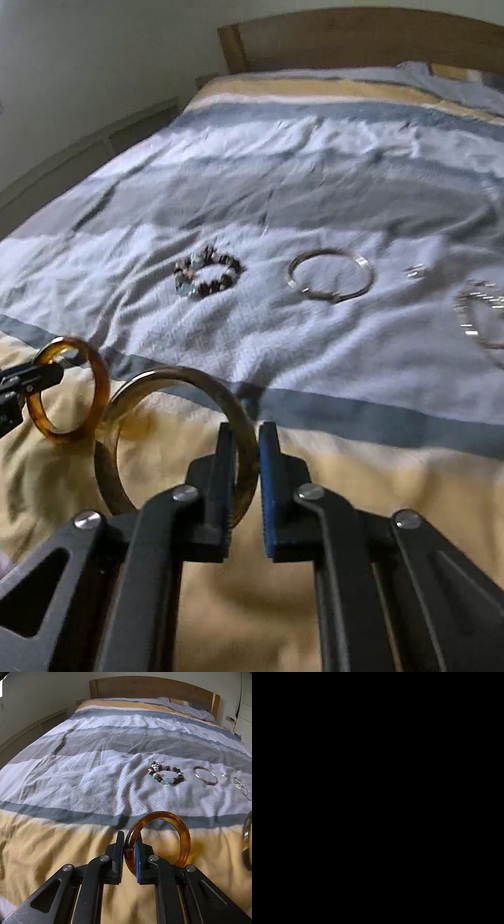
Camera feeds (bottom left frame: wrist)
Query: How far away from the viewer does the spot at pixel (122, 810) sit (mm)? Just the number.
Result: 173
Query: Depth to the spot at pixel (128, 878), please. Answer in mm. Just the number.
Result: 112
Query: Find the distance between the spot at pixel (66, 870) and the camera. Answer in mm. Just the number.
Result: 61
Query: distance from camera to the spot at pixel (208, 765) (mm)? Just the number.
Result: 264
